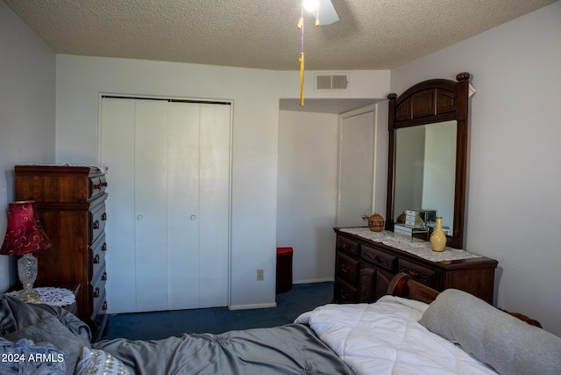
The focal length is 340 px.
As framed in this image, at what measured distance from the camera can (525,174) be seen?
2.11 m

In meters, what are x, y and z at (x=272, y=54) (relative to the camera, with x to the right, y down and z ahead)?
(-0.07, -1.16, 2.98)

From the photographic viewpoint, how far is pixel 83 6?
2.15 meters

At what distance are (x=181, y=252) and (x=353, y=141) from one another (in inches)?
89.0

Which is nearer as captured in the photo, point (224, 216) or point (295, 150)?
point (224, 216)

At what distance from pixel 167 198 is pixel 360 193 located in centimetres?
208

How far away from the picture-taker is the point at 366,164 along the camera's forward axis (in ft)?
12.4

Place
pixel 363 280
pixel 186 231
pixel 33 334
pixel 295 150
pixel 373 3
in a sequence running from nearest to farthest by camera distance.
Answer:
pixel 33 334 < pixel 373 3 < pixel 363 280 < pixel 186 231 < pixel 295 150

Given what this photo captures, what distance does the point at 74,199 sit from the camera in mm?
2256

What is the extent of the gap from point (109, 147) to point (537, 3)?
134 inches

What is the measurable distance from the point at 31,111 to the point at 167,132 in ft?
3.61

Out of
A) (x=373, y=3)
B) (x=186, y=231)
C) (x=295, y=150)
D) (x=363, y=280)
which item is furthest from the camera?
(x=295, y=150)

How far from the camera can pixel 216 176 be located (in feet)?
11.4

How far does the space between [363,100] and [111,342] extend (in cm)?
309

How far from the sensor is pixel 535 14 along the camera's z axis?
6.77 feet

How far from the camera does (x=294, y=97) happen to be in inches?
139

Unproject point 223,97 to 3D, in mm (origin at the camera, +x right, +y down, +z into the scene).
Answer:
(-563, -891, 3412)

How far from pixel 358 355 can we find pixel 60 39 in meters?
3.08

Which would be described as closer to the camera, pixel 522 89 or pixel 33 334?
pixel 33 334

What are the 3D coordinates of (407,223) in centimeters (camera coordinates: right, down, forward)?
(111, 31, 300)

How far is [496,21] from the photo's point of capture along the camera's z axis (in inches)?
87.7

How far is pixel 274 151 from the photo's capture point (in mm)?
3555
